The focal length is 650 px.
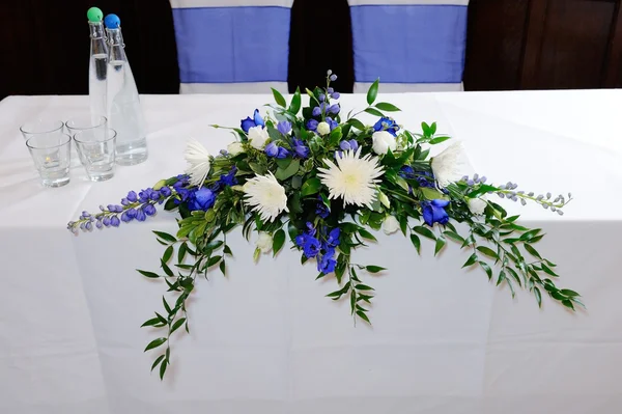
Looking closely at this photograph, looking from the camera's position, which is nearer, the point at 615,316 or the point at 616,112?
the point at 615,316

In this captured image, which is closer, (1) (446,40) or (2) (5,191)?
(2) (5,191)

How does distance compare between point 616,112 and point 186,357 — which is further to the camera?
point 616,112

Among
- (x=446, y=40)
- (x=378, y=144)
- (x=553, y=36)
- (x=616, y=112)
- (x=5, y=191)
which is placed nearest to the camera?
(x=378, y=144)

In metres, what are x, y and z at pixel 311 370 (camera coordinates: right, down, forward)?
(0.00, 0.26, 1.04)

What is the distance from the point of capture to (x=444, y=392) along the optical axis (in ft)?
3.50

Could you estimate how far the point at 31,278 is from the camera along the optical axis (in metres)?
0.97

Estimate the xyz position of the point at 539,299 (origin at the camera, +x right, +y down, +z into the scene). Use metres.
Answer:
(0.33, 0.13, 0.94)

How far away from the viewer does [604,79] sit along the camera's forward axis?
2426mm

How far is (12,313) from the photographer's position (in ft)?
3.27

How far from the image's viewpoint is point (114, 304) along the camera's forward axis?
0.99 m

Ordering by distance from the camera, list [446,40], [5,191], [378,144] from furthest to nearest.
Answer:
[446,40], [5,191], [378,144]

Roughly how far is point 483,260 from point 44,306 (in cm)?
67

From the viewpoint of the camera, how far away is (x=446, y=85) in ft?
6.77

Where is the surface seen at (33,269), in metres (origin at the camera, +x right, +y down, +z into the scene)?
(-0.41, 0.09, 0.97)

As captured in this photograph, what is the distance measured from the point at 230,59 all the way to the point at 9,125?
816mm

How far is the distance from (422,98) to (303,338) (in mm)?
686

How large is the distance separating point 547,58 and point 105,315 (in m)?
2.07

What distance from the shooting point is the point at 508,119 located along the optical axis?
1353 mm

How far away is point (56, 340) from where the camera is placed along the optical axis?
1012mm

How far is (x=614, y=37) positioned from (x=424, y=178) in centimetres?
177

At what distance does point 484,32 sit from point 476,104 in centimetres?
125

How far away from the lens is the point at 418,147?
0.94 metres
